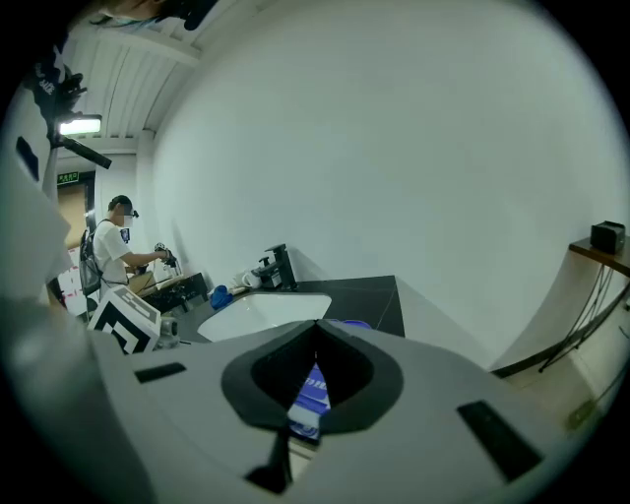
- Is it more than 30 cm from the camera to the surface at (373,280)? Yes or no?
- yes
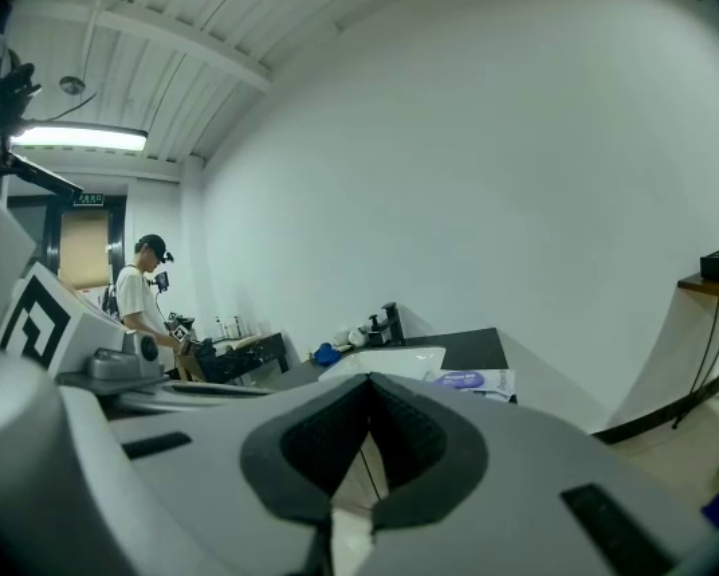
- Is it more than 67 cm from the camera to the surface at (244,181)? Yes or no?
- yes
